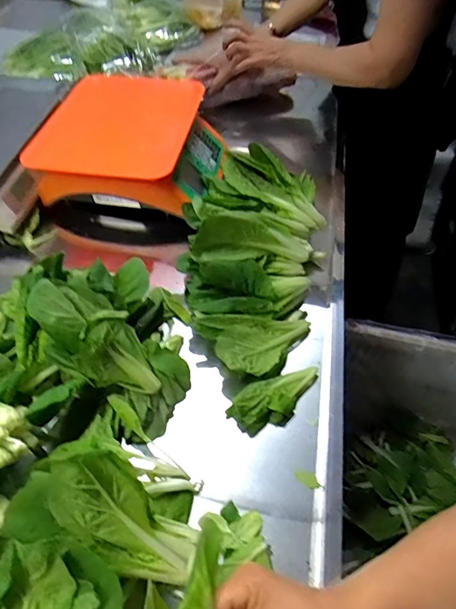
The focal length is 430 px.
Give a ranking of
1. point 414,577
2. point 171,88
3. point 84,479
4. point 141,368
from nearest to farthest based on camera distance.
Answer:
point 414,577
point 84,479
point 141,368
point 171,88

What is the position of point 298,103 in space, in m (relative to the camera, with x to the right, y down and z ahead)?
(0.158, -0.448, 0.955)

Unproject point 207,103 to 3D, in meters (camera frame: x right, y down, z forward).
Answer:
(-0.042, -0.418, 0.891)

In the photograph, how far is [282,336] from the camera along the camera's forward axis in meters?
0.560

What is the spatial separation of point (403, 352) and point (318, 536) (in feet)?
1.379

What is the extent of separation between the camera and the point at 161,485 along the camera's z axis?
0.460m

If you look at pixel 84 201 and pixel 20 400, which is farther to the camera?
pixel 84 201

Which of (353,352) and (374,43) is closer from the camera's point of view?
(374,43)

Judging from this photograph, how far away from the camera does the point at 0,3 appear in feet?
4.309

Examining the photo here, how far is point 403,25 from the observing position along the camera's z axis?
632mm

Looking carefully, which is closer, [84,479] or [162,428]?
[84,479]

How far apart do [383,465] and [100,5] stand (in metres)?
1.369

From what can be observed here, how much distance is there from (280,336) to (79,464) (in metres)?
0.293

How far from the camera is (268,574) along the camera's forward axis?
0.305m

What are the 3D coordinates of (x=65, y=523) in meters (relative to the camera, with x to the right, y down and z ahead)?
(-0.135, 0.182, 0.356)

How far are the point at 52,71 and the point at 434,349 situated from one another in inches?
36.69

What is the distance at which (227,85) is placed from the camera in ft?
2.888

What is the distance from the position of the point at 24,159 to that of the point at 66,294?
279 millimetres

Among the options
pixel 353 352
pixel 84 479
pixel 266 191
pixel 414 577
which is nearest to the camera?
pixel 414 577

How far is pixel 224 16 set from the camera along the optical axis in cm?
107.5

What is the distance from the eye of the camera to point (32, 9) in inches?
50.27

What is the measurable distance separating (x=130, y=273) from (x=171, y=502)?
0.271 metres

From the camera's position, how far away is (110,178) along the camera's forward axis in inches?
24.91
